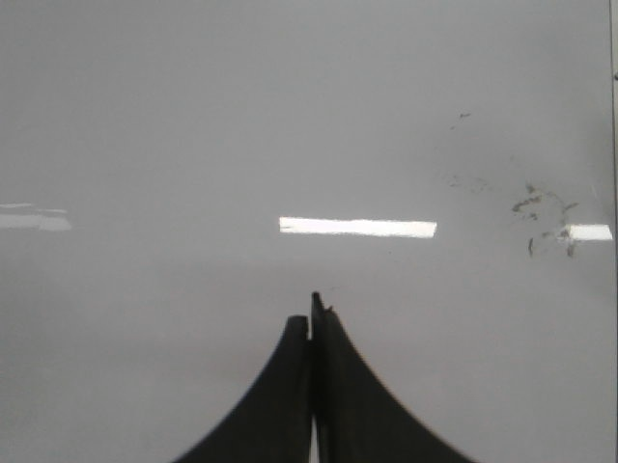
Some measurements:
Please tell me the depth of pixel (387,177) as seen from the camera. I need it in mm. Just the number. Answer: 388
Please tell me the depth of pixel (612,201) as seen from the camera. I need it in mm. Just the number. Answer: 383
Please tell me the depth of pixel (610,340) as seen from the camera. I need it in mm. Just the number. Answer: 376
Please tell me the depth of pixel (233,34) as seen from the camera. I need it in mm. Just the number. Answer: 401
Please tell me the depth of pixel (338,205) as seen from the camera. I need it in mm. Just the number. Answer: 387
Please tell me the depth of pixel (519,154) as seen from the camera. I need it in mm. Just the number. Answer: 387
